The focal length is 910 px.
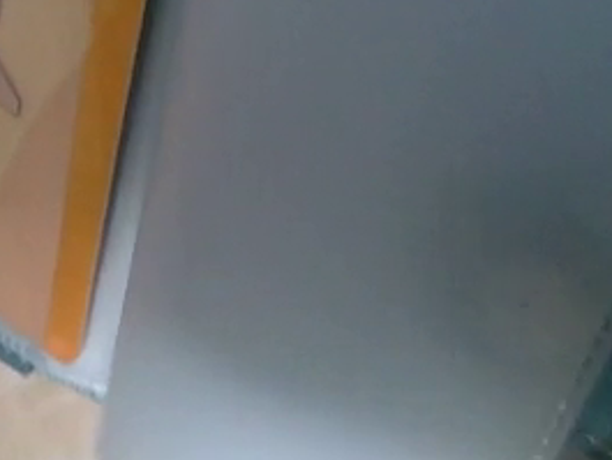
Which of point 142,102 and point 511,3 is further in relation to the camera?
point 142,102

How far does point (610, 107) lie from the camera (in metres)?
0.077

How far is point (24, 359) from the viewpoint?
14.4 centimetres

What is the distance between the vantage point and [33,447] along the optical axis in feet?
0.519

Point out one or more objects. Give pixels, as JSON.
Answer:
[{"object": "frosted clear sleeve", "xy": [430, 179]}]

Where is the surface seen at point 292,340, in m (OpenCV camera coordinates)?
(-0.002, 0.012, 0.101)

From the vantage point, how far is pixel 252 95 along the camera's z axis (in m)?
0.094

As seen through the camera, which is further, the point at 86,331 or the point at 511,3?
the point at 86,331

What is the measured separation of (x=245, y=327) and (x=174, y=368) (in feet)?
0.043

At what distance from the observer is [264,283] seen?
0.330 ft

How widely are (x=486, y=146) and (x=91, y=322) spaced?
0.068 metres

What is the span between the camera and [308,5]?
0.088 metres

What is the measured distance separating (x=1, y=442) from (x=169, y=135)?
88 millimetres

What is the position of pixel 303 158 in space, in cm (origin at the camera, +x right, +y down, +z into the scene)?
(0.0, -0.7, 9.4)

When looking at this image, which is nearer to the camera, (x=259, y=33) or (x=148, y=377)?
(x=259, y=33)

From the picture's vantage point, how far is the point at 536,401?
0.289ft

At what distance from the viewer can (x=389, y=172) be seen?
0.090 meters
